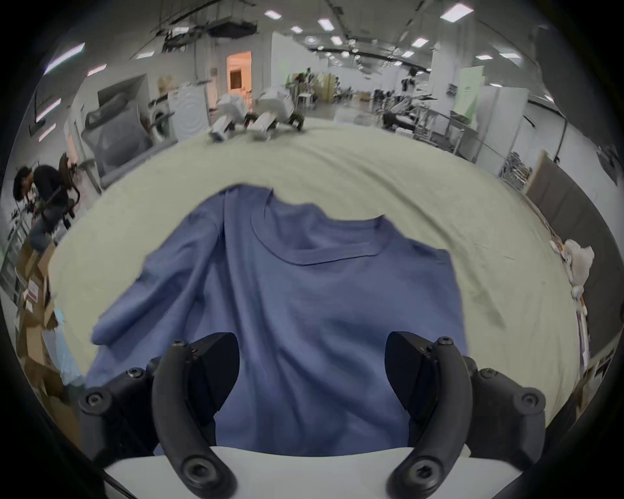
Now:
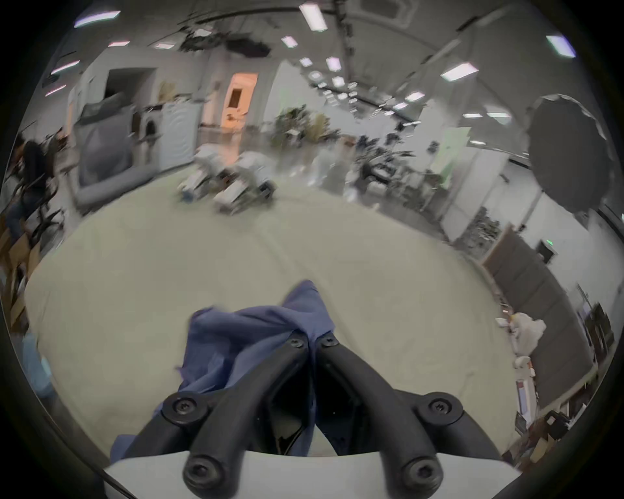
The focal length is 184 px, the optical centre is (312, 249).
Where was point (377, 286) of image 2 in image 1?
[433, 182]
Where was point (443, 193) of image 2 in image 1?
[472, 134]
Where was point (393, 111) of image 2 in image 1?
[401, 61]
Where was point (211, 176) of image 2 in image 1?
[236, 120]
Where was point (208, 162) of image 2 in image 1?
[231, 105]
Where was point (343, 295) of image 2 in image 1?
[402, 184]
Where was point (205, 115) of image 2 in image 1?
[211, 101]
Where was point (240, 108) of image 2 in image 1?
[244, 87]
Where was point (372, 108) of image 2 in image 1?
[379, 61]
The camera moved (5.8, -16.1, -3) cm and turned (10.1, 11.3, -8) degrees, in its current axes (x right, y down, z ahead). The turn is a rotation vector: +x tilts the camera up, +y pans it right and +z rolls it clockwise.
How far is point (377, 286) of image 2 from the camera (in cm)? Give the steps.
Same point in image 1: (433, 182)
Lens distortion: too large to triangulate
Depth ≈ 49.2 cm
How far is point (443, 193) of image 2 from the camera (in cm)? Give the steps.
Same point in image 1: (472, 134)
Lens distortion: too large to triangulate
Depth ≈ 315.2 cm
